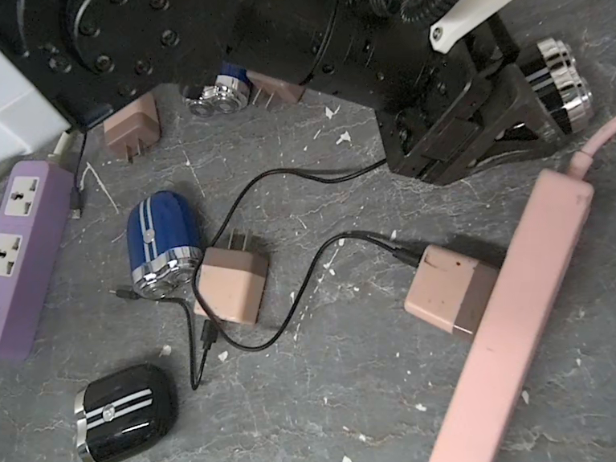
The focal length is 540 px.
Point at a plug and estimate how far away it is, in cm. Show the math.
Pixel: (454, 280)
Endpoints: (436, 327), (463, 256)
Span in pixels = √((463 − 436)² + (327 − 256)²) = 76 px
Actual span ≈ 4.0 cm
Distance = focal length × actual span / span in pixels = 540 × 4.0 / 76 = 28.4 cm
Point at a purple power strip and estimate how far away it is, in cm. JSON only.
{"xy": [32, 217], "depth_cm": 45.4}
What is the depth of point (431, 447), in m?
0.31
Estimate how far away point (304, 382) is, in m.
0.35
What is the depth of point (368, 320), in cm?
34.6
